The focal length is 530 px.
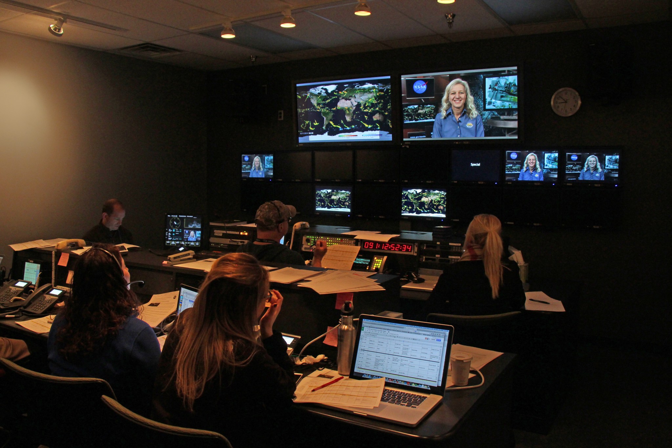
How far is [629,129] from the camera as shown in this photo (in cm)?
442

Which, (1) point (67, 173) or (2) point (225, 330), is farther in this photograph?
(1) point (67, 173)

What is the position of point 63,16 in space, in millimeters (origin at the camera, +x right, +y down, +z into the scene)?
(-2145, -1633, 4203)

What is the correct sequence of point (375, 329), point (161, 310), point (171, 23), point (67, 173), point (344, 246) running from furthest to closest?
point (67, 173) > point (171, 23) > point (344, 246) > point (161, 310) > point (375, 329)

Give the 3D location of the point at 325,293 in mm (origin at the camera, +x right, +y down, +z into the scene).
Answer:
(-44, 284, 2186)

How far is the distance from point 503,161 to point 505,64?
33.3 inches

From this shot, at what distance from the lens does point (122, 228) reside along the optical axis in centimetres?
502

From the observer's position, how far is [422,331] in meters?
1.86

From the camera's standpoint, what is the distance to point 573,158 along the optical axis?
4.52m

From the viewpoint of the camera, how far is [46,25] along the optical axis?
4484 millimetres

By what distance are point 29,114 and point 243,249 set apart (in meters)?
3.15

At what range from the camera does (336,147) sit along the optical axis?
561 centimetres

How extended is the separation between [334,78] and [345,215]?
1.38 metres

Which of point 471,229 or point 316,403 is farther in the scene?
point 471,229

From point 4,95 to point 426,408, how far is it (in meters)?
4.75

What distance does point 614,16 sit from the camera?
4.16 m

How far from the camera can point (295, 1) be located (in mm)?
3857

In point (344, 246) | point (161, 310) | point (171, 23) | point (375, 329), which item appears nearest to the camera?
point (375, 329)

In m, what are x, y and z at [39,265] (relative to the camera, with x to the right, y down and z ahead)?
(-2.11, 0.30, 3.79)

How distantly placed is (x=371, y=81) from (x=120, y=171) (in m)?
2.85

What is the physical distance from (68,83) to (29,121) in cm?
55

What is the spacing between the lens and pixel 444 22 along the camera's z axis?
4.39 m

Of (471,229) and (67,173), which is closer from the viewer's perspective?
(471,229)
